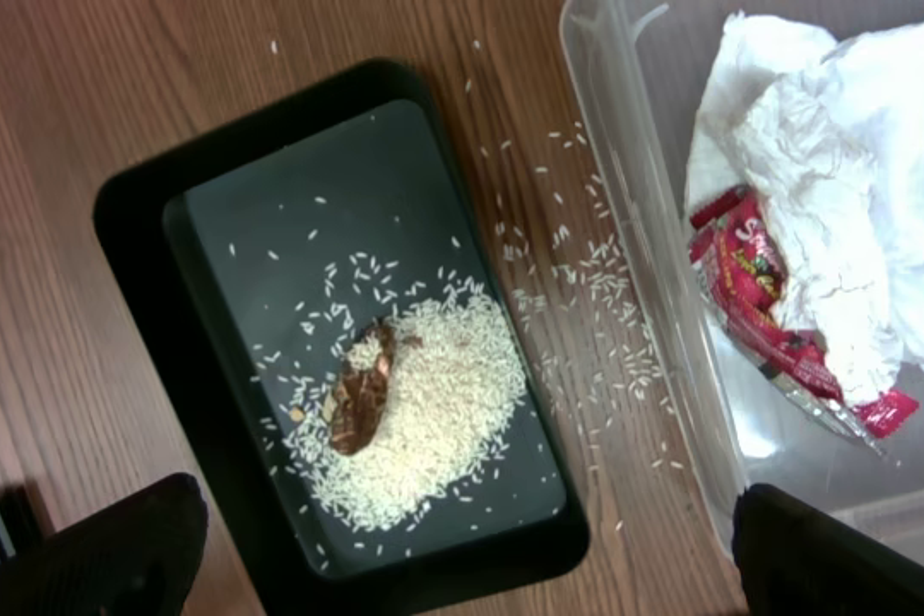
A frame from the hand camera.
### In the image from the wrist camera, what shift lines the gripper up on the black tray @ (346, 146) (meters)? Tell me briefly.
You'd go 0.067 m to the left and 0.021 m up.

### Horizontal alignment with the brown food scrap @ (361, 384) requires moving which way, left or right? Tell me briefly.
That's left.

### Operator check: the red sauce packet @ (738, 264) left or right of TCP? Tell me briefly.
Easy: right.

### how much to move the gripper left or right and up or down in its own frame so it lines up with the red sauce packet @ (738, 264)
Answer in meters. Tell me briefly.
Go 0.126 m to the right and 0.024 m down.

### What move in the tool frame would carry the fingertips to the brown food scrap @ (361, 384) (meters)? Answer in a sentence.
You'd move 0.059 m to the left, 0.093 m down and 0.177 m forward.

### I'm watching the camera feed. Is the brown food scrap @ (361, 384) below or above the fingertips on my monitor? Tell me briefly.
The brown food scrap @ (361, 384) appears above the fingertips in the 2D image.

